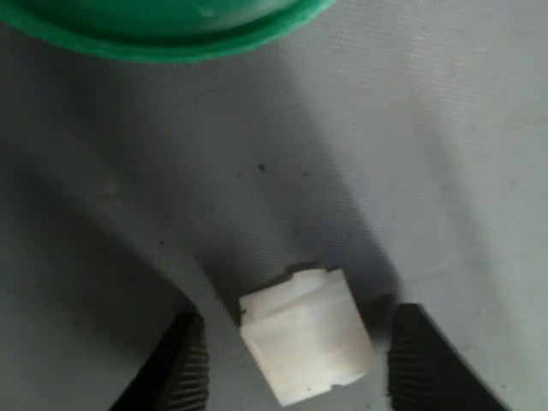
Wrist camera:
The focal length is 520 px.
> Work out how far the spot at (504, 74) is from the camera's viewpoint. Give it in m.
Close to 0.102 m.
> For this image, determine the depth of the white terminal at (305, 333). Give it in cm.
The depth is 11.6 cm.
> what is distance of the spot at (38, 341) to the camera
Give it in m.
0.115 m.
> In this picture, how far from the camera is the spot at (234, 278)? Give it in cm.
It's roughly 11.5 cm from the lens.
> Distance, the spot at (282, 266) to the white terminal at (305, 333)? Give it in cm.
Roughly 1.6 cm.
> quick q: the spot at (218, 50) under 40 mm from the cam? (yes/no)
no
